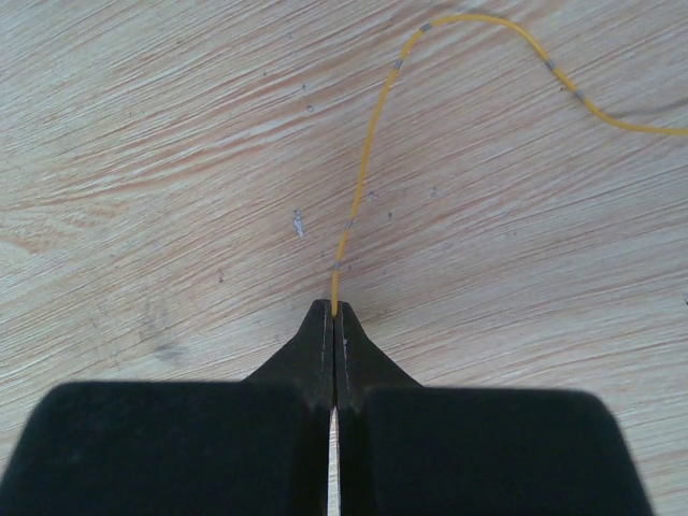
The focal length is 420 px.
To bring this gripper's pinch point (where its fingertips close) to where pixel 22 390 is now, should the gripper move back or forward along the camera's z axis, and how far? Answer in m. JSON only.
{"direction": "forward", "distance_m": 0.026}

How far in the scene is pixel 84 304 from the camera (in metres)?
0.165

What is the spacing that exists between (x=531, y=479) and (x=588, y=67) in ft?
0.469

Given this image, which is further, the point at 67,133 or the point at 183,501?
the point at 67,133

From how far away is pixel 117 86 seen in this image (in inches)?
5.81

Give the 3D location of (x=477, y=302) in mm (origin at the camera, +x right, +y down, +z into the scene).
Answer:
(45, 15, 148)

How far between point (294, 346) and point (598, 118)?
0.119m

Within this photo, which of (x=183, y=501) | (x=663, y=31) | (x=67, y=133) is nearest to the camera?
(x=183, y=501)

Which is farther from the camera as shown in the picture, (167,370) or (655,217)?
(167,370)

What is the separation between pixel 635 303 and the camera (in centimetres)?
14.2

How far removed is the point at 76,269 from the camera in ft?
0.532

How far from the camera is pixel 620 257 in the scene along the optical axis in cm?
14.0

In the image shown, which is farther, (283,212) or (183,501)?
(283,212)

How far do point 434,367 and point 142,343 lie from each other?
115 mm

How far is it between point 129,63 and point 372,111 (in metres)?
0.089

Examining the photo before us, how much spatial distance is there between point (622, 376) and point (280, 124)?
0.493 feet

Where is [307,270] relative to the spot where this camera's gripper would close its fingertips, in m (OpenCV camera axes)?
(-0.010, -0.014, 0.004)

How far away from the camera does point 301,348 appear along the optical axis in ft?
0.315

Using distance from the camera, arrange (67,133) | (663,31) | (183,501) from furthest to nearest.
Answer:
1. (67,133)
2. (663,31)
3. (183,501)

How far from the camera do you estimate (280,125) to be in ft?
0.474

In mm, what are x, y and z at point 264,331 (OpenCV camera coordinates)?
(-33, 27, 159)

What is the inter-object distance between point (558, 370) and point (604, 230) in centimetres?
5.2

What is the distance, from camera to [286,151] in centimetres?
14.6

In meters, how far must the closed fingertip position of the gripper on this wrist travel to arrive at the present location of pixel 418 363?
0.037

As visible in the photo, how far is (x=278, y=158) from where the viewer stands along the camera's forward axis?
147 mm

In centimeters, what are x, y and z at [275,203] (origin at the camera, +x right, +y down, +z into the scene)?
(-2.7, -2.0, 14.9)

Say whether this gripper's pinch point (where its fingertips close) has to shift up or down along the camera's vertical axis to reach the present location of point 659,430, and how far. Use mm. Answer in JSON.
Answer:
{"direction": "down", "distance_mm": 44}
